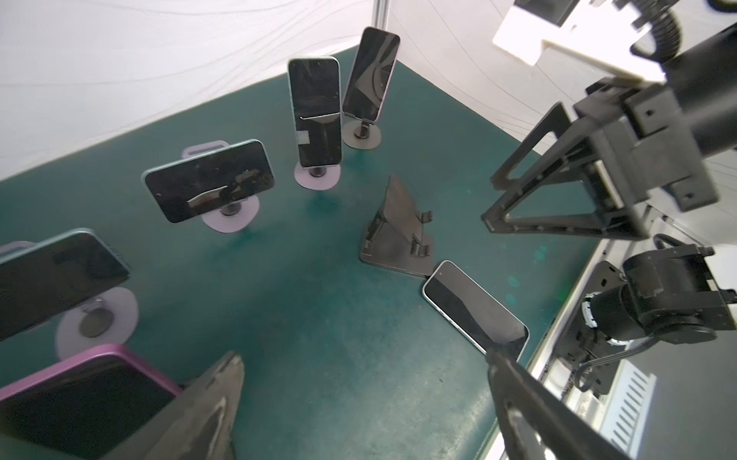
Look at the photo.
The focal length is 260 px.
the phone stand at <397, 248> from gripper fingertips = 32.3 centimetres
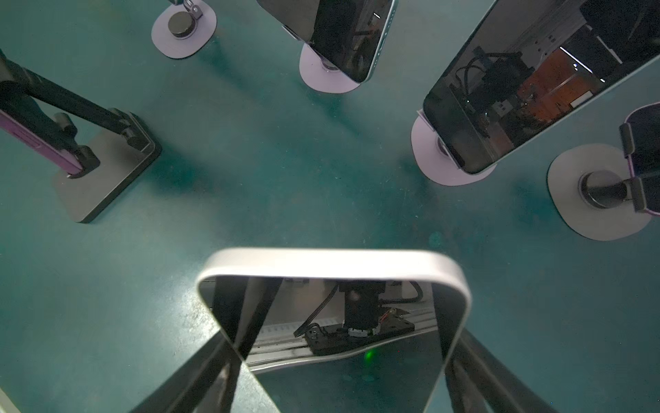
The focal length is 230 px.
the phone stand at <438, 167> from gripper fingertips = 18.6 centimetres
